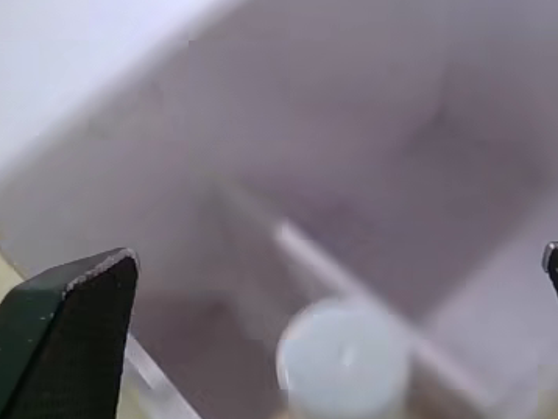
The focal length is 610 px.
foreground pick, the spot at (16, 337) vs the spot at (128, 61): The spot at (16, 337).
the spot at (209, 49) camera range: 16 cm.
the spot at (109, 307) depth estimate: 9 cm.
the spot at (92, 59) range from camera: 17 cm.
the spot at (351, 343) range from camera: 11 cm.
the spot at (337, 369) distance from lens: 11 cm.
